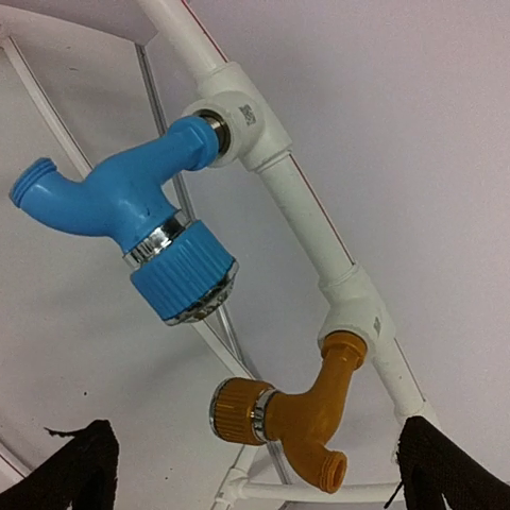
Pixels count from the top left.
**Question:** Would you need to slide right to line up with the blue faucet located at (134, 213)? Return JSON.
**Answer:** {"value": false}

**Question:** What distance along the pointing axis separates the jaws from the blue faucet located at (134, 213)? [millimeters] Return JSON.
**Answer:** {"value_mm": 62}

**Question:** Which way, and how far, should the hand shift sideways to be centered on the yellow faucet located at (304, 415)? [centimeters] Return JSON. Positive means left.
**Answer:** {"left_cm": -2.1}

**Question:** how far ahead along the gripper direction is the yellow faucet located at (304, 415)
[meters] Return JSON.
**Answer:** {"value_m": 0.057}

